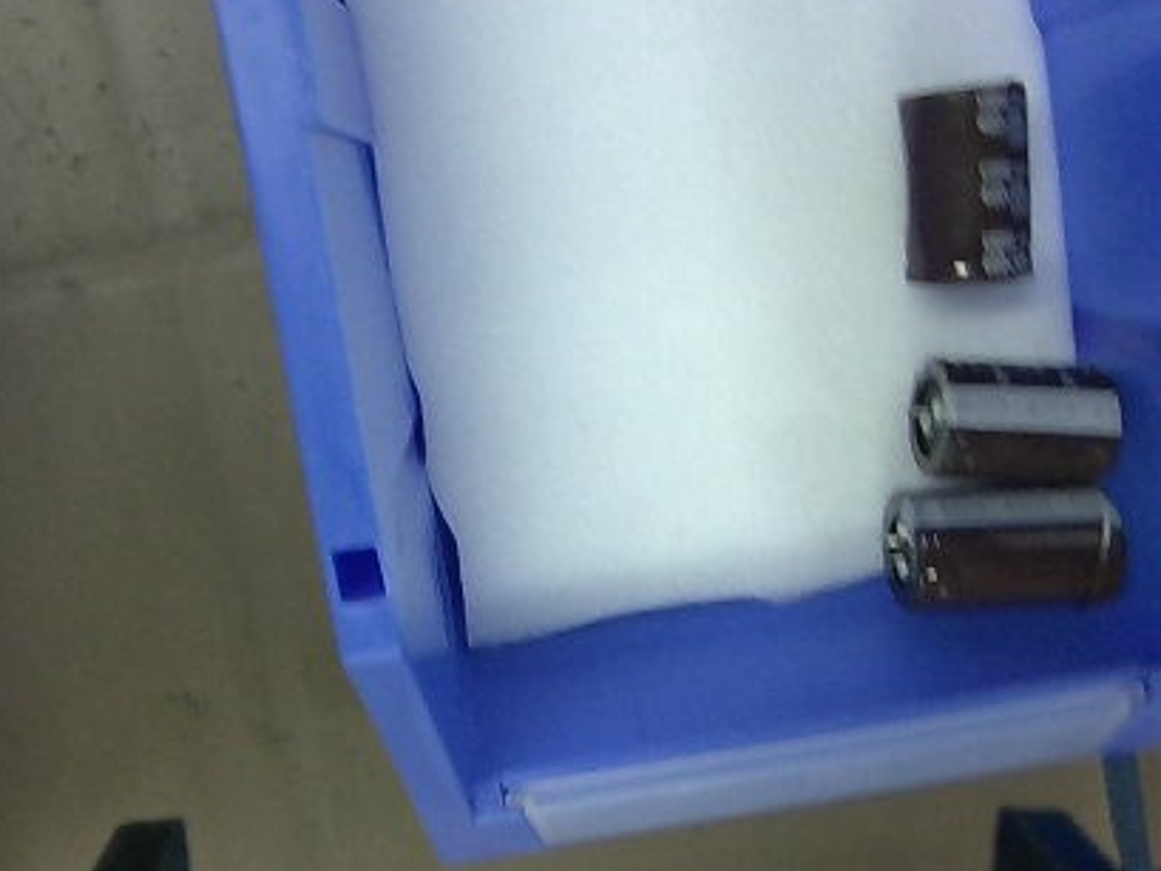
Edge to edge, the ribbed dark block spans 0.028 metres.
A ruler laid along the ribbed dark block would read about 0.046 metres.
